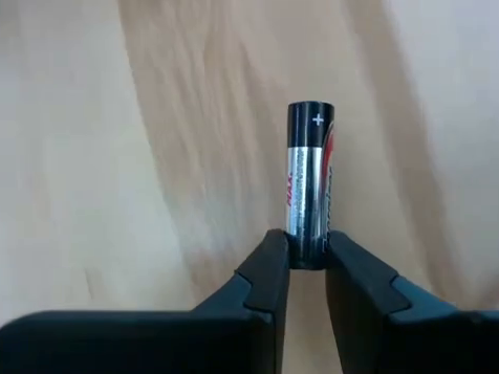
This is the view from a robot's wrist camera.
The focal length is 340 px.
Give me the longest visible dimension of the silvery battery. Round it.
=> 5 cm
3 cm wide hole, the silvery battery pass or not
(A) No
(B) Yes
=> B
